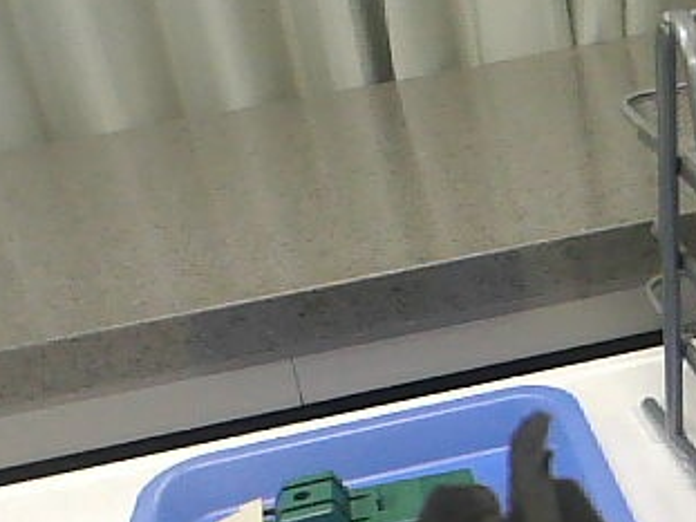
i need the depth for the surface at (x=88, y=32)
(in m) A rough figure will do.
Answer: 1.27
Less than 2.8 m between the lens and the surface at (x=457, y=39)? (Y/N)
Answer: Y
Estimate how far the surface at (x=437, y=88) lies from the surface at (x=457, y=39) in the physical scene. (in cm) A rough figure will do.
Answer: 12
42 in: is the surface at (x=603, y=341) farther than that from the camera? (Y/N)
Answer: N
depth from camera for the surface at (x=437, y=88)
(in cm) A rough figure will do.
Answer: 123
